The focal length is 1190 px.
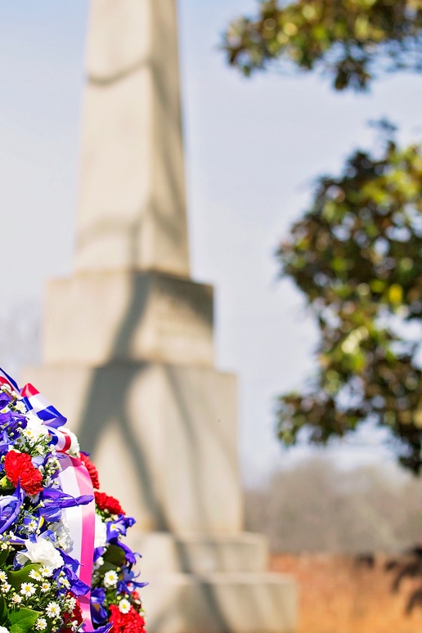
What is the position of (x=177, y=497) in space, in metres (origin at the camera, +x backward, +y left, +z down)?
(-12.41, 0.35, 1.89)

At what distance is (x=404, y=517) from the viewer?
152ft

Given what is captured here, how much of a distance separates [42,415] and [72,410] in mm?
9801

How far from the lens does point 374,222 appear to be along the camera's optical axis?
13062 mm

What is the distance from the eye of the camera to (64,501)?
8.38ft

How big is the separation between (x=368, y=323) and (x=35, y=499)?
9.79m

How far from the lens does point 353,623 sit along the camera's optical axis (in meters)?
13.4

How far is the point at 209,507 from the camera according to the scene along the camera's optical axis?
12.8 m

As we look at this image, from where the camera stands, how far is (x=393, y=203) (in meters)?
12.6

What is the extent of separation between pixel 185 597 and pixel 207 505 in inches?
54.5

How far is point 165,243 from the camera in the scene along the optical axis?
12.9 m

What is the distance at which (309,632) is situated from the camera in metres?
13.5

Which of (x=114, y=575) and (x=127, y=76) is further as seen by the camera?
(x=127, y=76)

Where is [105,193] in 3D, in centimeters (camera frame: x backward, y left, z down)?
(-1295, 113, -133)

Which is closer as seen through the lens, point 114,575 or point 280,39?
point 114,575

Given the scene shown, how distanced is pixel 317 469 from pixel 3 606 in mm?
47008

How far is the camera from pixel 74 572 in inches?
100

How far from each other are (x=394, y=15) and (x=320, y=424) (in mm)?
4801

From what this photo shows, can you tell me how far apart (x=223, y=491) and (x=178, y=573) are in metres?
1.39

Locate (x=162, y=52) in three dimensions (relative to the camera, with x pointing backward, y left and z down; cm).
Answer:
(-1309, 53, -288)
